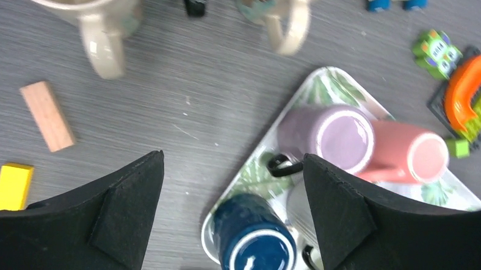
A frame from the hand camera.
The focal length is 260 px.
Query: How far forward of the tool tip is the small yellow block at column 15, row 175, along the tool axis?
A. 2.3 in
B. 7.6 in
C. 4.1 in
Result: A
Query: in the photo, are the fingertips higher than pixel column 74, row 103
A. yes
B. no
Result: B
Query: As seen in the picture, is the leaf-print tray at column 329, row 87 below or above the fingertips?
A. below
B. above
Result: B
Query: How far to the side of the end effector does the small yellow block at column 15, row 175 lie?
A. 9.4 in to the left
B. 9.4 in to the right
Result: A
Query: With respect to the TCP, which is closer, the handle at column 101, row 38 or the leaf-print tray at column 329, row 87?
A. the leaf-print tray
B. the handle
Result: B
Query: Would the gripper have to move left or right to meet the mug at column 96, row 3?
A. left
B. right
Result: A
